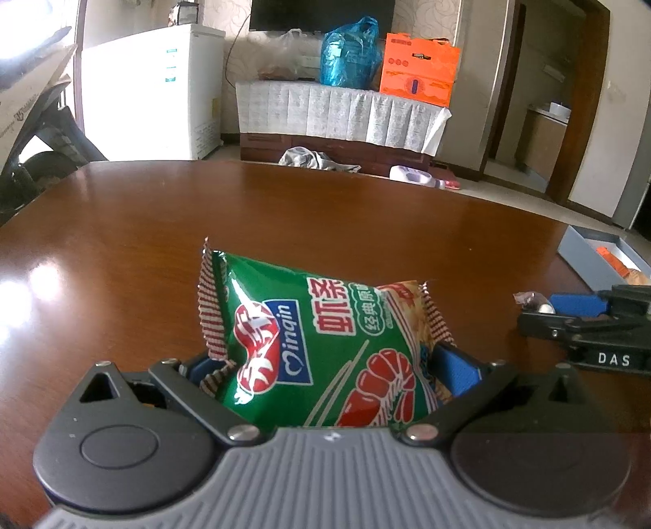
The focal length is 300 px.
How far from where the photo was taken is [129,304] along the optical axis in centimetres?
17.5

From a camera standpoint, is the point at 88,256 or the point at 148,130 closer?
the point at 88,256

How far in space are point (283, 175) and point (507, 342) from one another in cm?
31.0

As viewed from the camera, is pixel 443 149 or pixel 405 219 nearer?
pixel 405 219

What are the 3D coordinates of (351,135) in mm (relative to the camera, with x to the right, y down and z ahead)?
(139, -736, 1528)

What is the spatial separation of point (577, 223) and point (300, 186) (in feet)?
7.897

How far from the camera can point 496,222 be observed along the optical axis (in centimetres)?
33.6

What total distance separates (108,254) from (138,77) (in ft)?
5.056

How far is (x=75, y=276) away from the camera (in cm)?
18.5

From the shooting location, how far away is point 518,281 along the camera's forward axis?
24.4 cm

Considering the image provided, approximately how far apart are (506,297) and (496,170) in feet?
8.761

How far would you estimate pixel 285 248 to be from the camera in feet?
0.798

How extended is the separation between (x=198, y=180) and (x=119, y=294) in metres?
0.204

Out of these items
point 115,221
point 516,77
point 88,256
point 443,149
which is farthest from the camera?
point 516,77

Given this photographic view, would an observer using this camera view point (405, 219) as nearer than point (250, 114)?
Yes

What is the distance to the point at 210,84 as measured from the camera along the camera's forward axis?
4.671ft

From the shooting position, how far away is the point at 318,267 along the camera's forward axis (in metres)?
0.229

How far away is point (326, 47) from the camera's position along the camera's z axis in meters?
1.308

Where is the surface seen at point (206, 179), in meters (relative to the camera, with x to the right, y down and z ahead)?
(-0.149, -0.113, 0.341)

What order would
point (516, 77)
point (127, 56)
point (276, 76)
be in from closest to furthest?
point (127, 56), point (276, 76), point (516, 77)

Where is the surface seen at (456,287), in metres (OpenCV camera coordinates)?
(0.106, 0.014, 0.228)

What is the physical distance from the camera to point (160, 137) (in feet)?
4.384

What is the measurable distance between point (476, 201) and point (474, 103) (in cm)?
176.9
